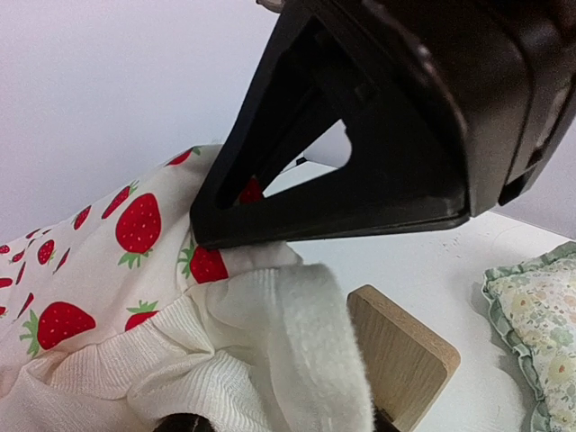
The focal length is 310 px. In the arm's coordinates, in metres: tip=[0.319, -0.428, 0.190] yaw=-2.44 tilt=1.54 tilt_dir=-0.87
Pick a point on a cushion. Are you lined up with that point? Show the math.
Cushion: pixel (531, 294)
Spot straight below the gripper: (278, 369)
Gap right in the image ≈ 0.265 m
Gap up in the image ≈ 0.120 m
Image right, in the arm's axes = (cos(yaw), sin(yaw)) = (cos(-2.44), sin(-2.44)) = (-0.764, -0.645)
Image up, in the arm's axes = (-sin(yaw), cos(yaw)) = (0.645, -0.764)
Move = gap right × image right + gap up × image up = 0.265 × (-0.764, -0.645) + 0.120 × (0.645, -0.764) = (-0.125, -0.263) m
Target = tip + move = (0.319, -0.428) + (-0.125, -0.263) = (0.194, -0.691) m
Length of the move = √((-0.125)² + (-0.263)²) = 0.291 m
Lined up (within 0.02 m)? 0.291 ≥ 0.02, so no
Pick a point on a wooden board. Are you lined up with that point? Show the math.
Wooden board: pixel (410, 364)
Spot straight below the gripper: (278, 369)
Gap right in the image ≈ 0.064 m
Gap up in the image ≈ 0.027 m
Image right, in the arm's axes = (cos(yaw), sin(yaw)) = (cos(-2.44), sin(-2.44)) = (-0.764, -0.645)
Image up, in the arm's axes = (-sin(yaw), cos(yaw)) = (0.645, -0.764)
Move = gap right × image right + gap up × image up = 0.064 × (-0.764, -0.645) + 0.027 × (0.645, -0.764) = (-0.031, -0.062) m
Target = tip + move = (0.319, -0.428) + (-0.031, -0.062) = (0.288, -0.490) m
Length of the move = √((-0.031)² + (-0.062)²) = 0.069 m
Lined up (within 0.02 m)? 0.069 ≥ 0.02, so no
